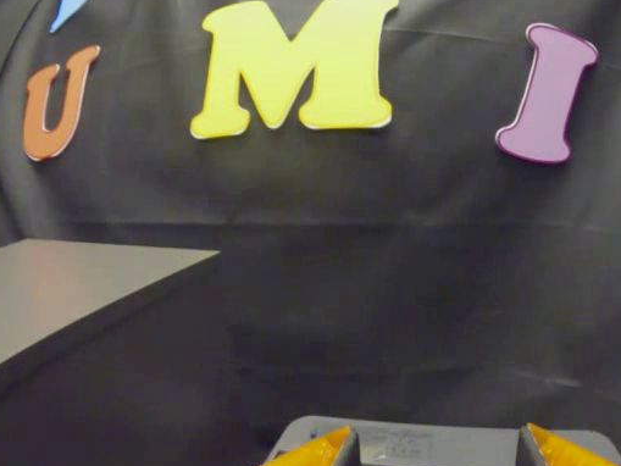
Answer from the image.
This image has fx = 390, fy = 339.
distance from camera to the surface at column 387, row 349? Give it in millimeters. 500 millimeters
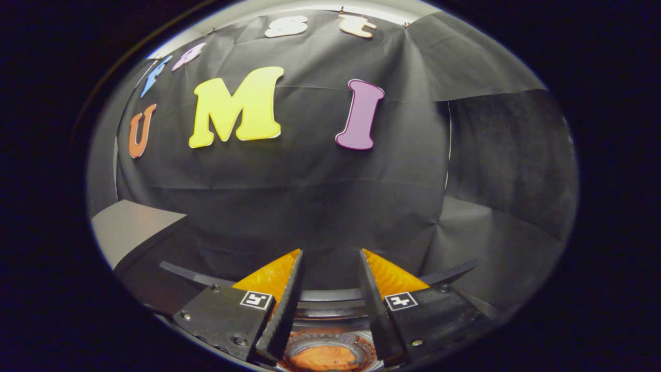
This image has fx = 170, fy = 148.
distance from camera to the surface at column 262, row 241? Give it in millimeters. 453 millimeters
